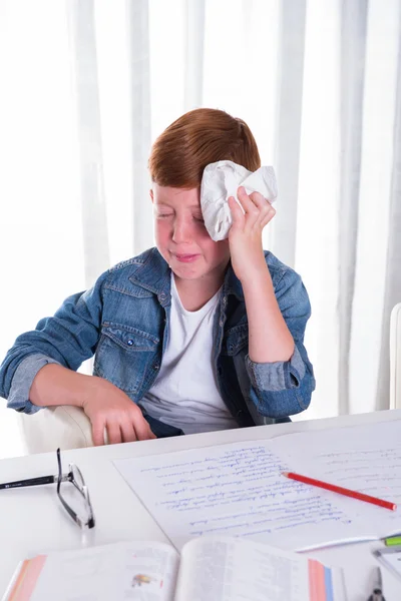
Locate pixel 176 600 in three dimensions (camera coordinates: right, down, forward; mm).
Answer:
(-18, 232, 532)

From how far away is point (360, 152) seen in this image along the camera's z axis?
2.22 meters

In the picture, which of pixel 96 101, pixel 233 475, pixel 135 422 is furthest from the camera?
pixel 96 101

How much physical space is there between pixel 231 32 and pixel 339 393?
119 cm

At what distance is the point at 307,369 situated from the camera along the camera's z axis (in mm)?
1175

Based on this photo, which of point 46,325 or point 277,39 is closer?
point 46,325

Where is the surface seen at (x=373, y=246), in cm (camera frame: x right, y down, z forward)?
(57, -18, 227)

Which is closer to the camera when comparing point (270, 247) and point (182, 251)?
point (182, 251)

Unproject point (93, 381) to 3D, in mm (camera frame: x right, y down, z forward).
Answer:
(-167, 126, 1081)

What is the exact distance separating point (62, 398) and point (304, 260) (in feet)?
4.32

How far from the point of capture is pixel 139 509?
72cm

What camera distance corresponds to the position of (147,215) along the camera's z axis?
78.2 inches

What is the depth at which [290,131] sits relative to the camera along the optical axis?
2.12 m

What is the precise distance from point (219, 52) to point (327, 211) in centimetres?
60

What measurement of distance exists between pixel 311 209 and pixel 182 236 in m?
1.14

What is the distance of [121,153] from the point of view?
6.40 feet

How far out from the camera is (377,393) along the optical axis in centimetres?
232

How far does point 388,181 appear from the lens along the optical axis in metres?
2.24

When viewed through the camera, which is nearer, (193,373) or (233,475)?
(233,475)

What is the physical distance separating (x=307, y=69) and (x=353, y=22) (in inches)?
7.9

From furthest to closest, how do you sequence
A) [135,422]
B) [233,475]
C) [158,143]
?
[158,143] → [135,422] → [233,475]

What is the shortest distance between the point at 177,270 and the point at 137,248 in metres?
0.81

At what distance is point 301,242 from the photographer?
2.23m
